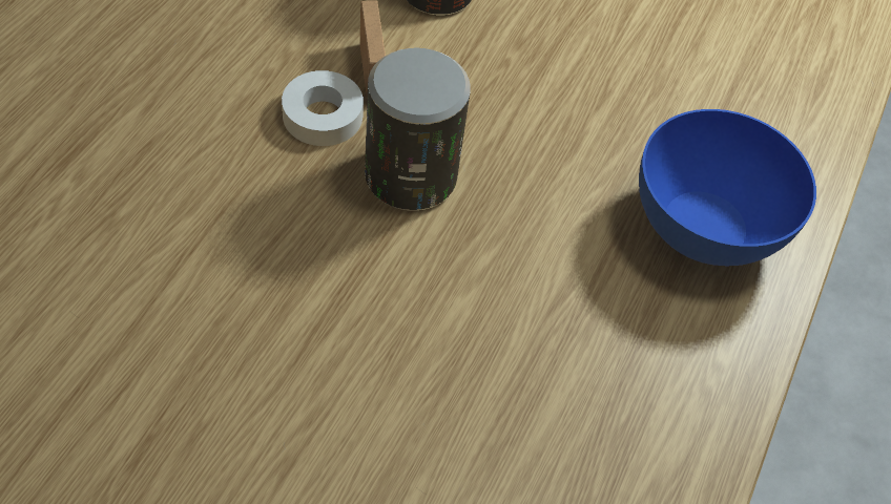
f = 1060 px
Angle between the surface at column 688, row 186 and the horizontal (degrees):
42°
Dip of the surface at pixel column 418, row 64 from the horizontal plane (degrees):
0°
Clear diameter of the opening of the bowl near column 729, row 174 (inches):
5.0 inches
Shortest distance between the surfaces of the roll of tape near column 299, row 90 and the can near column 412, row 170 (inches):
1.0 inches
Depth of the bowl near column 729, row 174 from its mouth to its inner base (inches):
2.5 inches
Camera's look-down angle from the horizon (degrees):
55°
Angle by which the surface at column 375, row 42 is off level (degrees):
0°
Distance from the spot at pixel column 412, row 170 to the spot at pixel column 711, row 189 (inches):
9.9 inches
